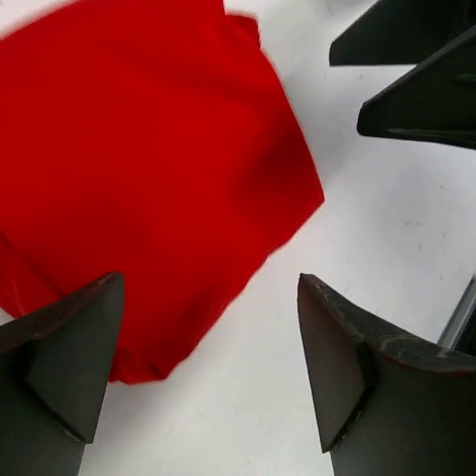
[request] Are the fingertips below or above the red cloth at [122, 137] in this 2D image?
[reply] below
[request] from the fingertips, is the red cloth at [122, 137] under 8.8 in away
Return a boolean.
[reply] true
